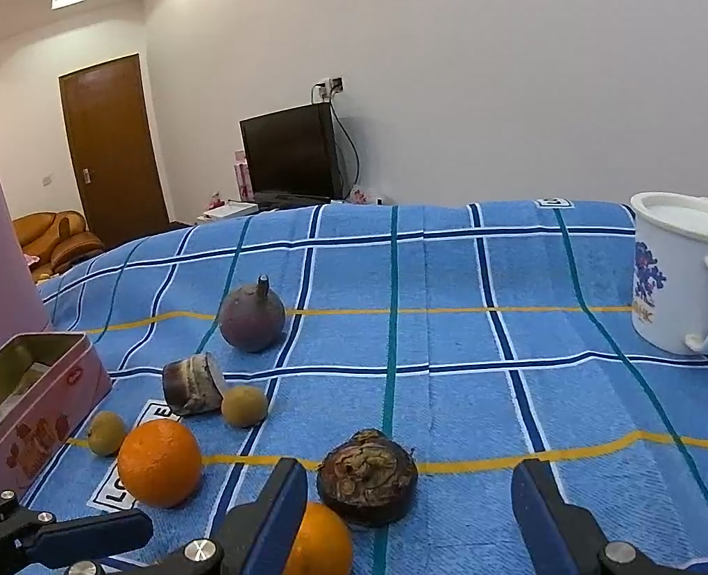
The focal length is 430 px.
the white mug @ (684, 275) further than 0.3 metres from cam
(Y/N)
N
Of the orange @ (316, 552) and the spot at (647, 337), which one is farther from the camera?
When the spot at (647, 337) and the orange @ (316, 552) are compared by camera distance, the farther is the spot at (647, 337).
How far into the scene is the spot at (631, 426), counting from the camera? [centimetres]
In camera coordinates, the spot at (631, 426) has a depth of 17.0 centimetres.
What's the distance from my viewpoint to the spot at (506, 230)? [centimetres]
The distance from the camera to the spot at (506, 230) is 35.3 centimetres.
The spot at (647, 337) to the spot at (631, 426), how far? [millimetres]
Between the spot at (647, 337) and the spot at (631, 426), the distance is 112 millimetres.
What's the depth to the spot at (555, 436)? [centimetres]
From the lens, the spot at (555, 436) is about 18.4 centimetres away.
